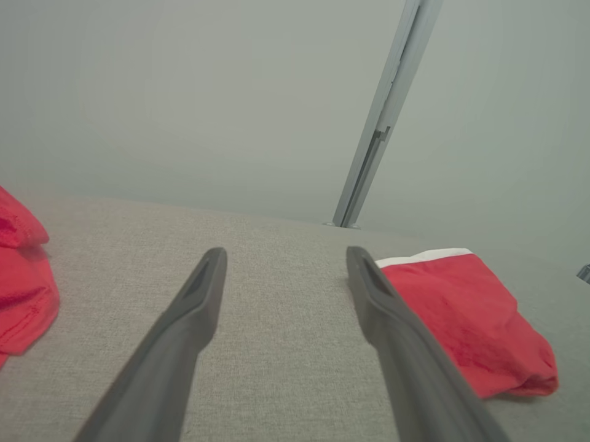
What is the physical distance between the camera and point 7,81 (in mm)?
510

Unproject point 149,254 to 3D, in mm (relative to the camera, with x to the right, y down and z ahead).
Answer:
(-143, 33, 293)

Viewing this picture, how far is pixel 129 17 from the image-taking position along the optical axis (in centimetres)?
51.1

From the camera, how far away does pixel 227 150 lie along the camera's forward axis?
0.65 meters

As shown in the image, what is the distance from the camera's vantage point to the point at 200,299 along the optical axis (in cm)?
7.9

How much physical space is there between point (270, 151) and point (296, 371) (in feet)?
1.75

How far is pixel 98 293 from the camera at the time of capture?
0.23 m

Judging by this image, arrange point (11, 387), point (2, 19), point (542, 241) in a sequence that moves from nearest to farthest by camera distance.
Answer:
1. point (11, 387)
2. point (2, 19)
3. point (542, 241)

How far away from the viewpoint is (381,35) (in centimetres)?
61.2

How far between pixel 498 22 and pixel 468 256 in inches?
23.46

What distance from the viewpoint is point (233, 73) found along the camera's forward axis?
1.925 ft

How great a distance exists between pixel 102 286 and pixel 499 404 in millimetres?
330

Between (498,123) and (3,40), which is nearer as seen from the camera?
(3,40)

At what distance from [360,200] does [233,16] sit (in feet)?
1.59

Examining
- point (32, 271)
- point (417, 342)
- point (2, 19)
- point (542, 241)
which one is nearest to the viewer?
point (417, 342)

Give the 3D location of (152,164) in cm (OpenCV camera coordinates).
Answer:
(-29.7, -11.8, 63.2)

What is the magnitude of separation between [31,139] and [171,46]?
32.1 centimetres

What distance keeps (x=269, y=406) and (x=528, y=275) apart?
0.50m

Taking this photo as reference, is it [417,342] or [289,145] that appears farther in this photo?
[289,145]

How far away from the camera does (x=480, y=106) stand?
2.357 feet

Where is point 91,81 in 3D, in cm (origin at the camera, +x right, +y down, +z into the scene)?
(-36.6, -25.2, 54.1)

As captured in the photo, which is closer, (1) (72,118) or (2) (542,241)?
(1) (72,118)

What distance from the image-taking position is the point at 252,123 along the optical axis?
2.091 feet
